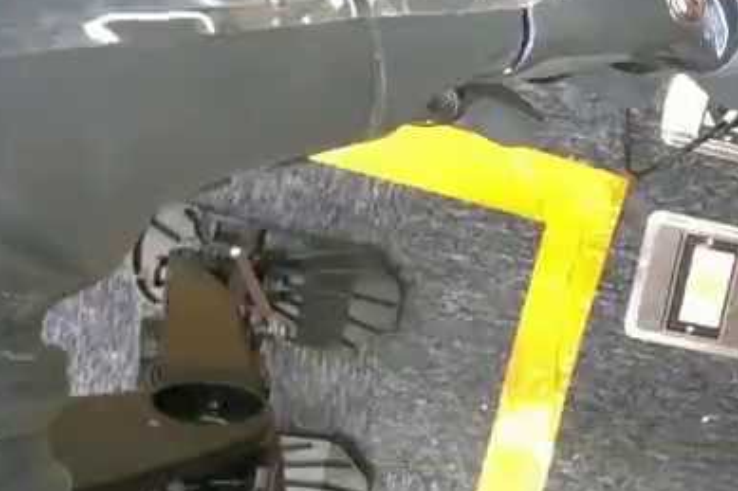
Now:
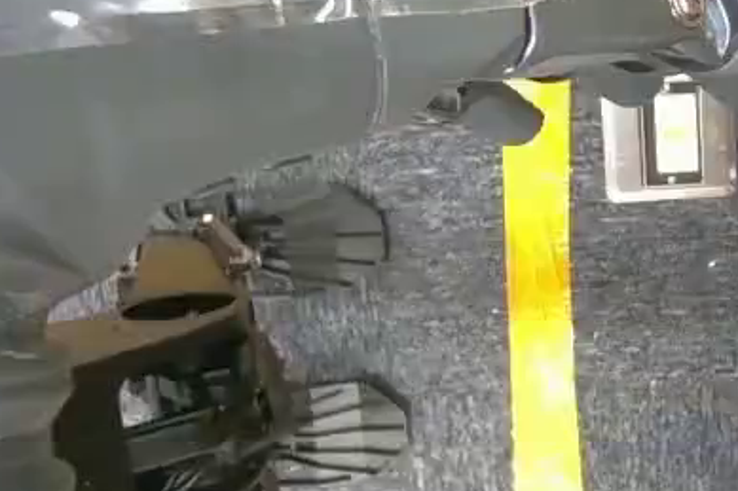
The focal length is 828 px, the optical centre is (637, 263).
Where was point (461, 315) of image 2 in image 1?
[450, 402]
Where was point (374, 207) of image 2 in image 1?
[397, 277]
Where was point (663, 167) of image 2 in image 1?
[684, 315]
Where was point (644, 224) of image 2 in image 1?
[650, 364]
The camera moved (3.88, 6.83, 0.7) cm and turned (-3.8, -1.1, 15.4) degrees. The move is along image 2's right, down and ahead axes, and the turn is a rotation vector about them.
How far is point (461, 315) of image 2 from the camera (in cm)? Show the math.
Match in image 1: (450, 402)
Lens distortion: small
Corrected for the turn = (450, 402) rotated by (3.8, 1.1, -15.4) degrees = (504, 388)
Disparity in y = 388 − 315 = 73 px
Pixels from centre = 388 − 263 = 125 px
Depth = (focal length × move down − pixels from centre × move ahead) / disparity = (828 × 6.83 − 125 × 0.7) / 73 = (5655.24 − 87.5) / 73 = 5567.74 / 73 = 76.3 cm
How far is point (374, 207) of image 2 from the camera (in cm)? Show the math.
Match in image 1: (397, 277)
Lens distortion: small
Corrected for the turn = (397, 277) rotated by (3.8, 1.1, -15.4) degrees = (419, 284)
Disparity in y = 284 − 207 = 77 px
Pixels from centre = 284 − 263 = 21 px
Depth = (focal length × move down − pixels from centre × move ahead) / disparity = (828 × 6.83 − 21 × 0.7) / 77 = (5655.24 − 14.7) / 77 = 5640.54 / 77 = 73.3 cm
